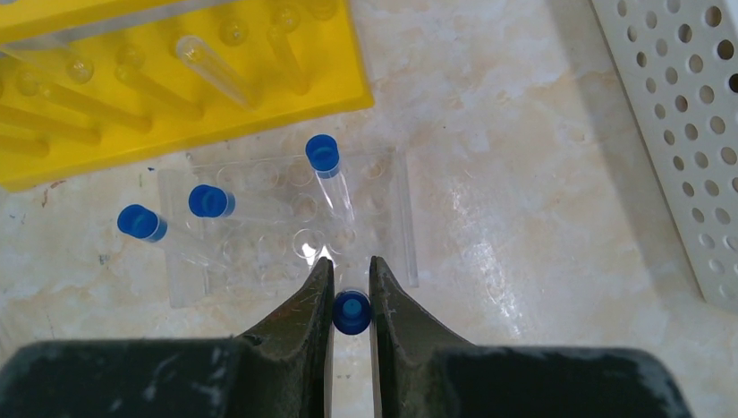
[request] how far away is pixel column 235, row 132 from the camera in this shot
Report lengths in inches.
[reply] approx. 9 inches
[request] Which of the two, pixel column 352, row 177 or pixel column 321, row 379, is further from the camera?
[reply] pixel column 352, row 177
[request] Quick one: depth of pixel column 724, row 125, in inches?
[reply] approx. 7 inches
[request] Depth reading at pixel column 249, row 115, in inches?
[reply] approx. 9 inches
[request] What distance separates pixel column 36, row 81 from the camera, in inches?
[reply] approx. 9 inches
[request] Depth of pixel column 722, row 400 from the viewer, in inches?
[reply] approx. 9 inches
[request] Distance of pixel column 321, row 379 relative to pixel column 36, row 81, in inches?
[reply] approx. 10 inches
